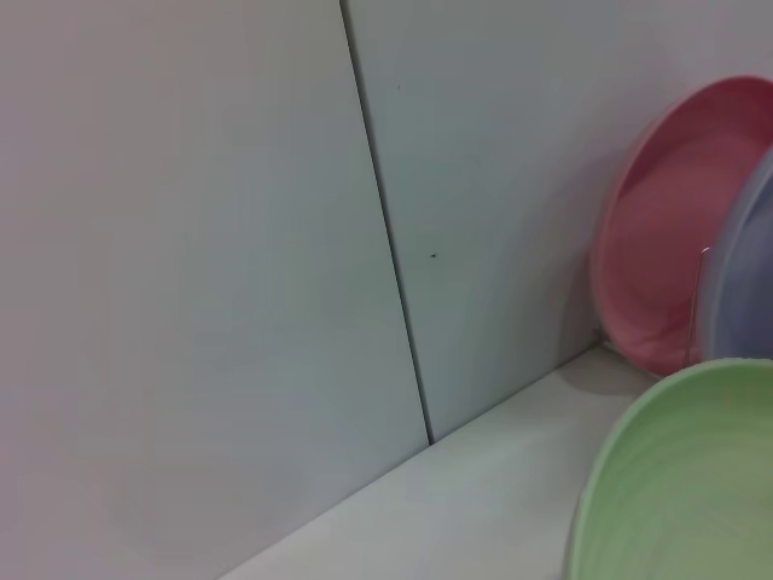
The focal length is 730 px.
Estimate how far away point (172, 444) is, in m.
0.389
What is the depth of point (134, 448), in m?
0.378
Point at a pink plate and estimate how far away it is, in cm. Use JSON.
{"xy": [660, 266], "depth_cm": 51.4}
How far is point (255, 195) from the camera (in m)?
0.363
